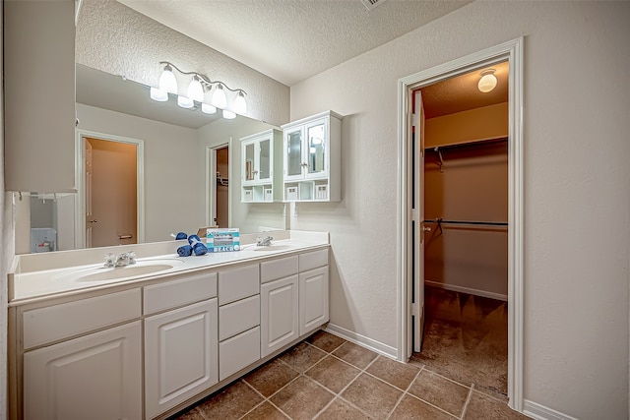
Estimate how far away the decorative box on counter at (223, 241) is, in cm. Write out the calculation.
Endpoints: (205, 240), (240, 240)
True size ≈ 26.7 cm
Size in the image = 240 − 205 = 35 px
Focal length ≈ 250 px
Distance from the camera = focal length × true size ÷ size in the image = 250 × 26.7 ÷ 35 = 190.7 cm
